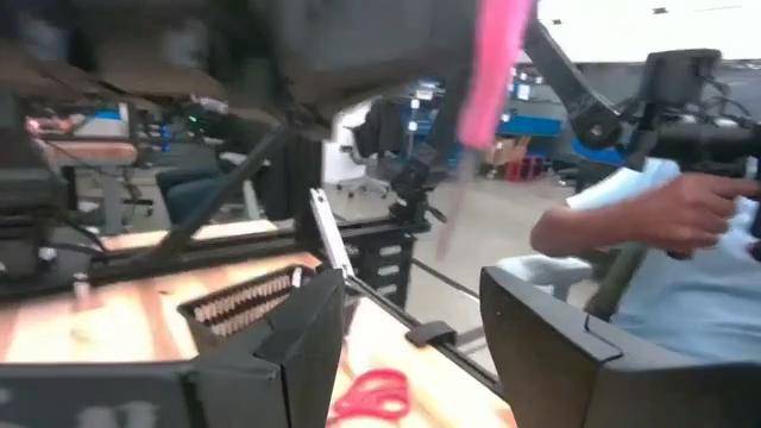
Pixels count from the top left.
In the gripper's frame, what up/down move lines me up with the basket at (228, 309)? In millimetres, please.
The up/down offset of the basket at (228, 309) from the tool axis, in gripper coordinates, is 170mm down.
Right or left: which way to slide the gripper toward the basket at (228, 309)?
For the basket at (228, 309), it's left.
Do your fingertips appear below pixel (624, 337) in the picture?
No.
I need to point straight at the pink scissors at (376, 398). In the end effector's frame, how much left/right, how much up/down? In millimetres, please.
It's 17mm to the left and 207mm down in the gripper's frame.
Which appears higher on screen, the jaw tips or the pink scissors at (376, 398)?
In the picture, the jaw tips appear higher than the pink scissors at (376, 398).
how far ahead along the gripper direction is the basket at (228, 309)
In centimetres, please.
24.4cm or so.
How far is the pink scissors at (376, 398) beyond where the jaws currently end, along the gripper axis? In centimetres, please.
That'd be 16.4cm.
